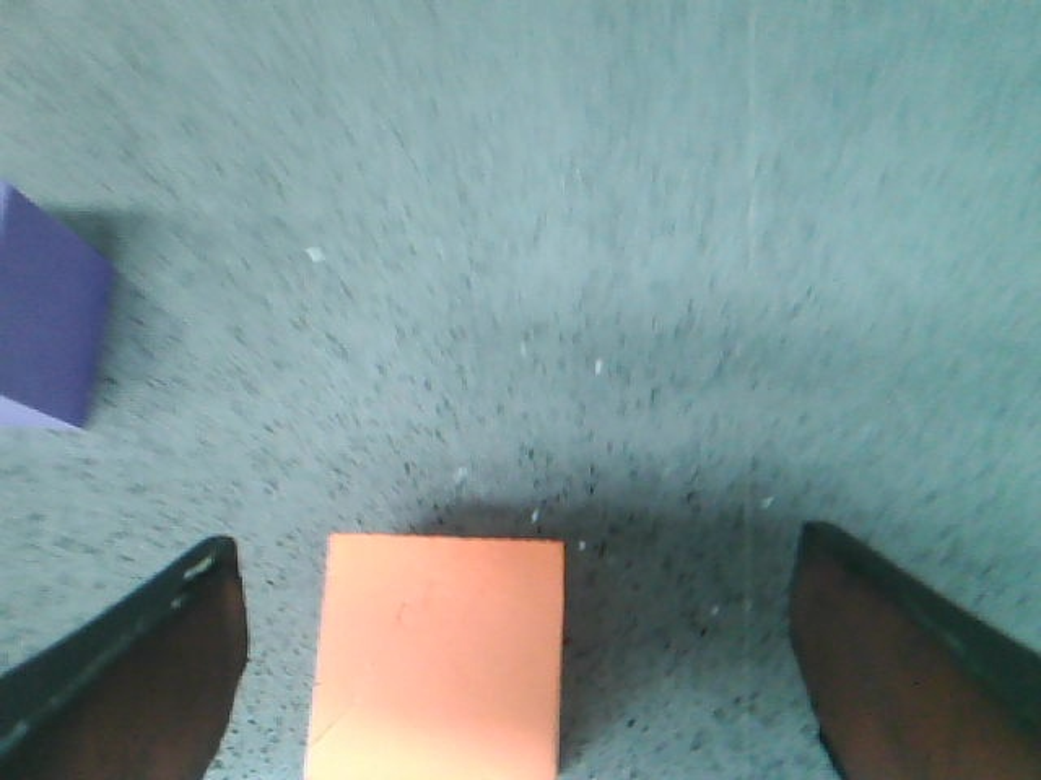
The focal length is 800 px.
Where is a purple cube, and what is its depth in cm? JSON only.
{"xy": [46, 325], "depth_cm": 24.9}
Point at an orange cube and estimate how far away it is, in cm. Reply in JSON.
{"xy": [441, 652], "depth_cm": 19.0}
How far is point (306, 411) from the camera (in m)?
0.27
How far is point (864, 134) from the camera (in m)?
0.29
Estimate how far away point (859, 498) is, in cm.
25.6
